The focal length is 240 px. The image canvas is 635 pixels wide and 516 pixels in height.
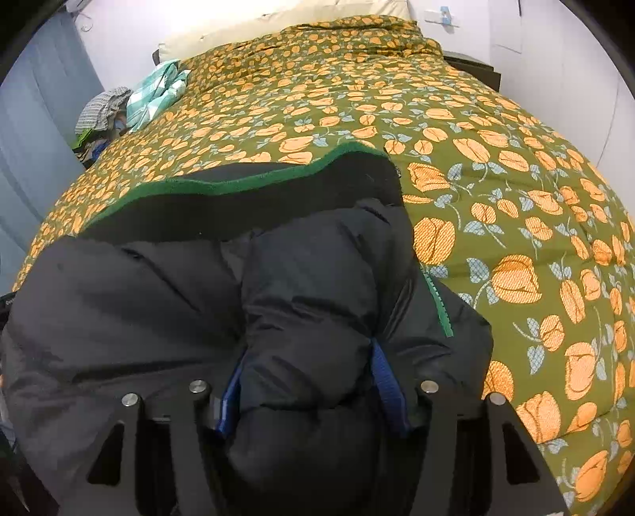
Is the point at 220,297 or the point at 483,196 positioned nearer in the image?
the point at 220,297

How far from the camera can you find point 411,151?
0.801 feet

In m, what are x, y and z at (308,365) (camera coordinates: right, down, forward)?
(-0.002, 0.039, 0.099)

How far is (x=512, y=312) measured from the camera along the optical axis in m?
0.13

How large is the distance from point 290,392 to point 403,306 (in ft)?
0.25

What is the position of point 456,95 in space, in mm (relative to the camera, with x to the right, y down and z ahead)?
(283, -354, 323)

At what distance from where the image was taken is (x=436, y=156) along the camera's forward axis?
0.759 feet

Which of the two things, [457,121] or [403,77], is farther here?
[403,77]

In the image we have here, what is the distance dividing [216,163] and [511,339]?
398 millimetres

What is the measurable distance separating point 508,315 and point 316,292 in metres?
0.14

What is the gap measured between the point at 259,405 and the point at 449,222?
0.19 m

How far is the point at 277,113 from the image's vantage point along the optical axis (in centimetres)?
38.0

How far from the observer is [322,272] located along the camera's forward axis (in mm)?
123

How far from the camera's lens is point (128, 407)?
5.6 centimetres

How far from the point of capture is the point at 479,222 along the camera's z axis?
17.5 cm

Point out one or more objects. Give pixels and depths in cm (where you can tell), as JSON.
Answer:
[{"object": "jacket", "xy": [246, 278]}, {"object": "bedspread", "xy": [496, 167], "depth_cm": 20.3}]

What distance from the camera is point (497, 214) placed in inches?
6.86

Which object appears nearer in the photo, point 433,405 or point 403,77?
point 433,405
